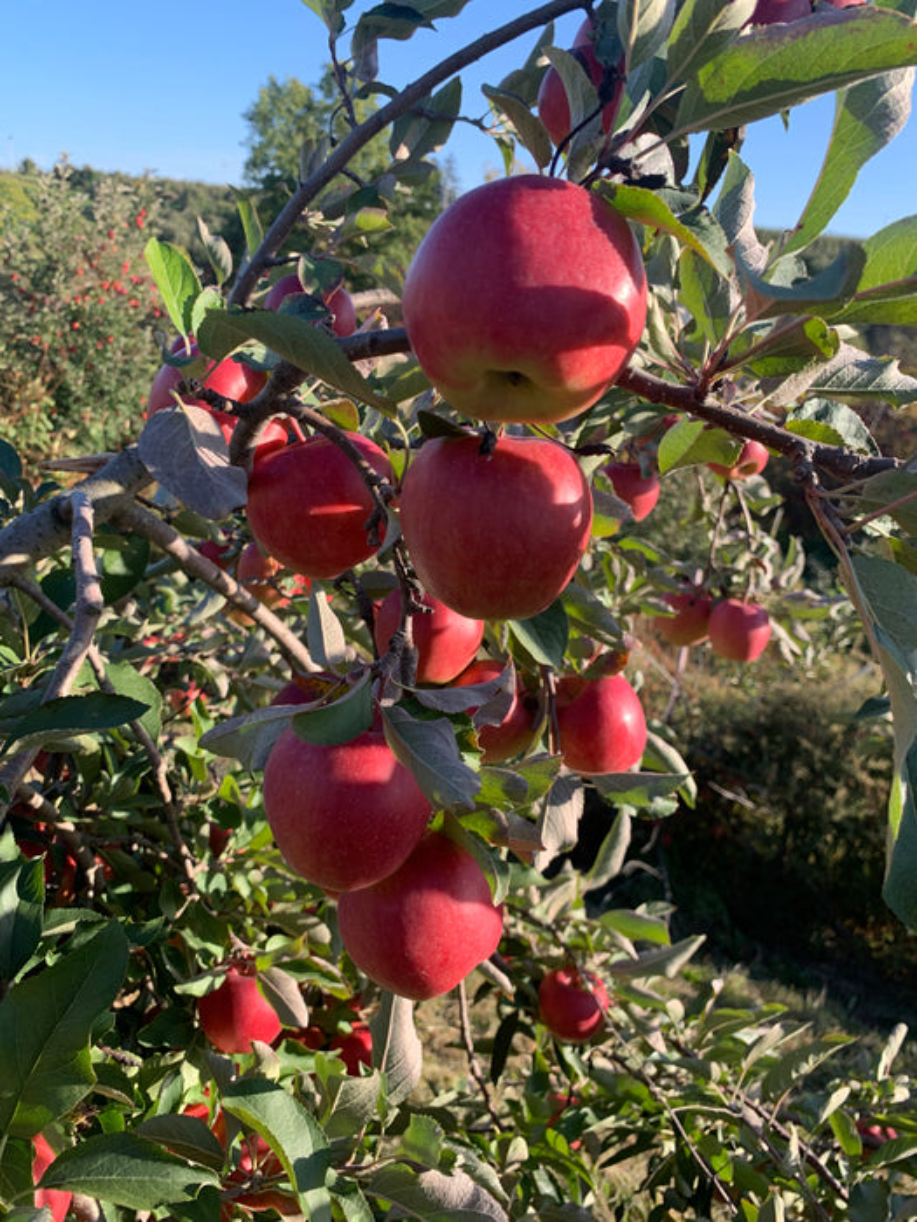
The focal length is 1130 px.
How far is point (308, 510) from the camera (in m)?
0.506
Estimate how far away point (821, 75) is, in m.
0.339
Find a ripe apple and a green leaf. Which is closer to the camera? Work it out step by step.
Ripe apple: pixel (526, 299), depth ≈ 35.1 cm
Green leaf: pixel (289, 348), depth ≈ 39.3 cm
Depths: 35.1 < 39.3
Closer to the camera: ripe apple
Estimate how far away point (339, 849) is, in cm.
44.1
